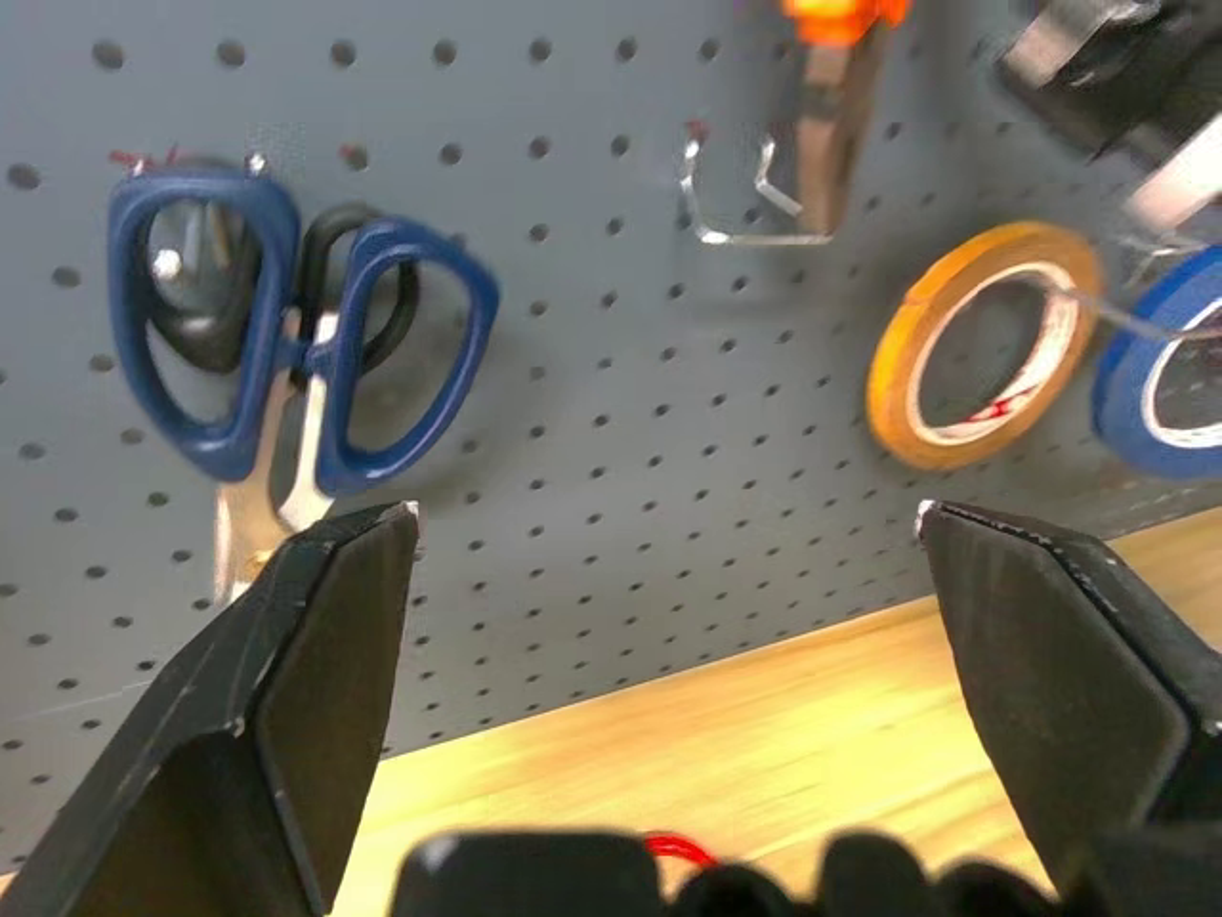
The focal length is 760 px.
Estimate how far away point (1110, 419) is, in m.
0.32
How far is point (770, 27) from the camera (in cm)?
21.0
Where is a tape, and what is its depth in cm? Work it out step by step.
Pixel: (1045, 256)
Edge pixels: (895, 455), (1069, 232)
Apparent size = √((1069 - 895)² + (455 - 232)²) = 283 px
True size ≈ 10.4 cm
Distance from the camera = focal length × true size / apparent size = 760 × 10.4 / 283 = 27.9 cm
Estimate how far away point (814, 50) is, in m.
0.19
